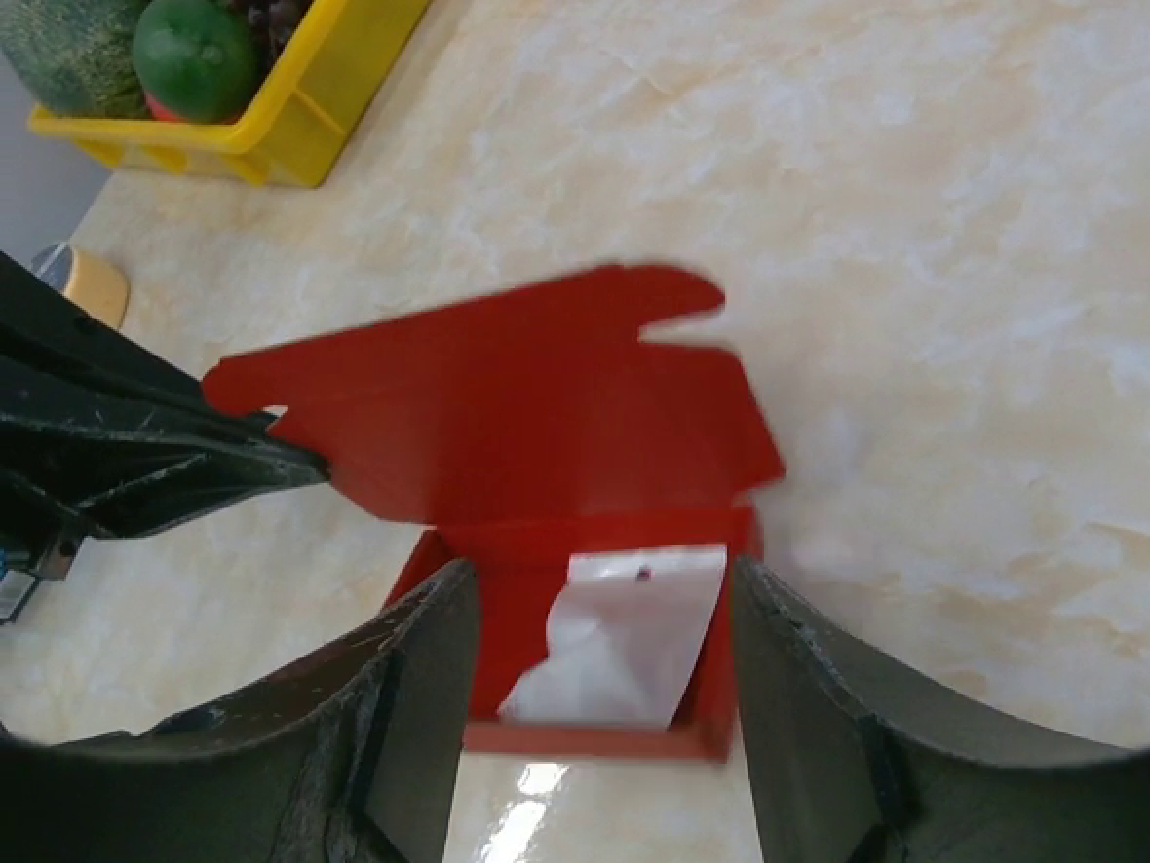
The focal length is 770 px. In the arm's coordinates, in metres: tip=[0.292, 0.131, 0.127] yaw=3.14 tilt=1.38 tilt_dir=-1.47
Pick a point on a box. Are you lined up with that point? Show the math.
Box: at (513, 419)
Where the gripper would land if it went straight down: (773, 688)
Offset right in the picture ≈ -0.045 m
Offset up in the picture ≈ 0.063 m
Picture right, in the arm's axes = (cos(yaw), sin(yaw)) = (cos(3.14), sin(3.14)) = (-1.000, 0.002)
Picture up, in the arm's axes = (-sin(yaw), cos(yaw)) = (-0.002, -1.000)
Move = offset right × picture right + offset up × picture up = -0.045 × (-1.000, 0.002) + 0.063 × (-0.002, -1.000) = (0.045, -0.063) m
Target = tip + move = (0.292, 0.131) + (0.045, -0.063) = (0.337, 0.068) m
Distance to move = √(0.045² + (-0.063)²) = 0.077 m
Lined up (within 0.02 m)? 0.077 ≥ 0.02, so no
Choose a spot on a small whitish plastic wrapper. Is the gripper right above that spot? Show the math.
Small whitish plastic wrapper: at (630, 614)
Where the gripper would land if it went straight down: (773, 688)
Offset right in the picture ≈ -0.048 m
Offset up in the picture ≈ 0.029 m
Picture right, in the arm's axes = (cos(yaw), sin(yaw)) = (cos(3.14), sin(3.14)) = (-1.000, 0.002)
Picture up, in the arm's axes = (-sin(yaw), cos(yaw)) = (-0.002, -1.000)
Move = offset right × picture right + offset up × picture up = -0.048 × (-1.000, 0.002) + 0.029 × (-0.002, -1.000) = (0.048, -0.029) m
Target = tip + move = (0.292, 0.131) + (0.048, -0.029) = (0.340, 0.102) m
Distance to move = √(0.048² + (-0.029)²) = 0.056 m
Lined up (within 0.02 m)? 0.056 ≥ 0.02, so no
